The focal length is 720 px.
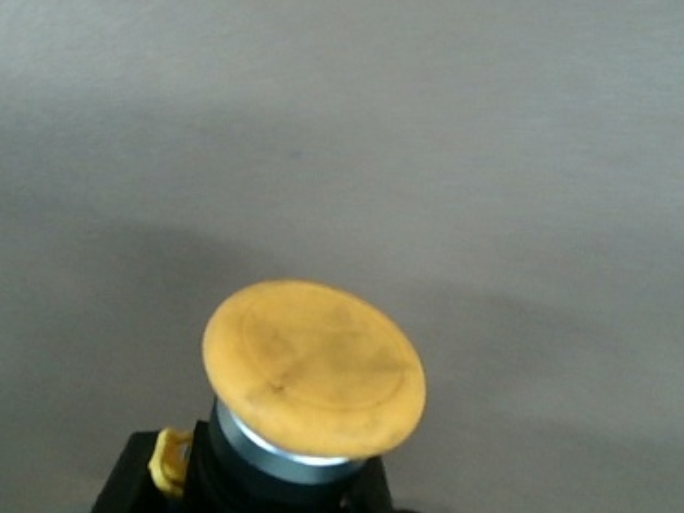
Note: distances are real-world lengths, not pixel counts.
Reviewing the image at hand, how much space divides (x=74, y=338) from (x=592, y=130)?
6.15 inches

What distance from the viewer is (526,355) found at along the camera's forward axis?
7.85 inches

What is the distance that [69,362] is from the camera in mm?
210

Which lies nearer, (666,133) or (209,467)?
(209,467)

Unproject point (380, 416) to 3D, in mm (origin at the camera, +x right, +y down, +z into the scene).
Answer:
(6, 26, 119)

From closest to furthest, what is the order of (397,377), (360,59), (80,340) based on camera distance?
(397,377), (360,59), (80,340)

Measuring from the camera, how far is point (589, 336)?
19.7 centimetres

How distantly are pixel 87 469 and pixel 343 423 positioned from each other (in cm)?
13.1

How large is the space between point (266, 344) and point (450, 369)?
0.09 metres

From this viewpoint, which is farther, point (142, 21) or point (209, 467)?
point (142, 21)

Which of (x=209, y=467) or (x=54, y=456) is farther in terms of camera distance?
(x=54, y=456)

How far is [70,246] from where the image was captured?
203 millimetres

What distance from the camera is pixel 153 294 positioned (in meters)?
0.20

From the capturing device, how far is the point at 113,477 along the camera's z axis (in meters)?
0.14

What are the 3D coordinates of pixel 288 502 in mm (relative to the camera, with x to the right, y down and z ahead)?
(-9, 43, 126)

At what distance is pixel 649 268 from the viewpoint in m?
0.19

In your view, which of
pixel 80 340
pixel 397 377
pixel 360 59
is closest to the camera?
pixel 397 377

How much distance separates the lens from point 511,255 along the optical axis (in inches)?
7.62

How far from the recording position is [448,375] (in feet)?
0.66

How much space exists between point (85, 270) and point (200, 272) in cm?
3.5

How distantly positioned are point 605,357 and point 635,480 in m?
0.04

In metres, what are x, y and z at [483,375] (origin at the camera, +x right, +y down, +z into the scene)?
(0.039, 0.032, 0.201)

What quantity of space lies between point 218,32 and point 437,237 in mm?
81
